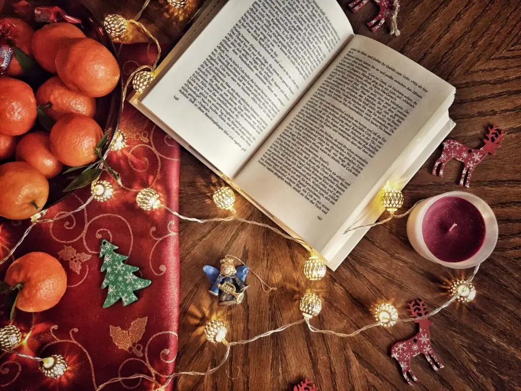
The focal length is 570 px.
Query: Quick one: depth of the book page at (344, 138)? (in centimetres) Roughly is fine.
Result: about 53 cm
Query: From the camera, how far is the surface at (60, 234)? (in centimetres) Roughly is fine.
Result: about 54 cm
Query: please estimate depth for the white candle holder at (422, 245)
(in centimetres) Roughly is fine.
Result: about 52 cm
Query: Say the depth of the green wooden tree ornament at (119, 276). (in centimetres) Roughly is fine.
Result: about 54 cm
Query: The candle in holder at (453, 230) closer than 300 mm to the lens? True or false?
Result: false
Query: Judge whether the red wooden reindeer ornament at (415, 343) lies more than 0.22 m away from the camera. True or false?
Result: true
